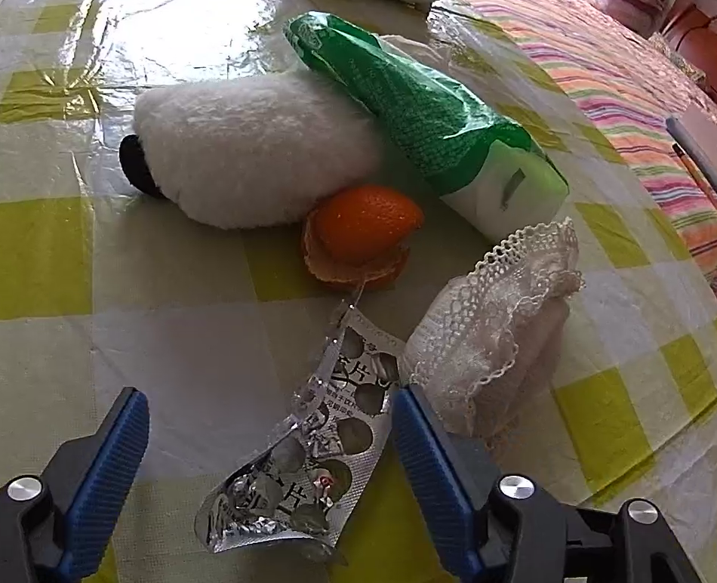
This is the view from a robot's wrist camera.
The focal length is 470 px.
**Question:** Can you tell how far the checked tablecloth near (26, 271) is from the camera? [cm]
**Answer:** About 13.0 centimetres.

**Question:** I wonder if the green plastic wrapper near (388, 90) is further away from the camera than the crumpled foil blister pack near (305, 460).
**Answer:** Yes.

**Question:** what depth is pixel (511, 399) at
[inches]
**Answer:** About 4.9 inches.

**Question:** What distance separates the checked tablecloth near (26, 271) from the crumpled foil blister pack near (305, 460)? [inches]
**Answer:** About 4.5 inches.

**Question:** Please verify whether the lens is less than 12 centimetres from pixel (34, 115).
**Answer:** No.

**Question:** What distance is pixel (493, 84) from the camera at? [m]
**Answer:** About 0.371 metres.

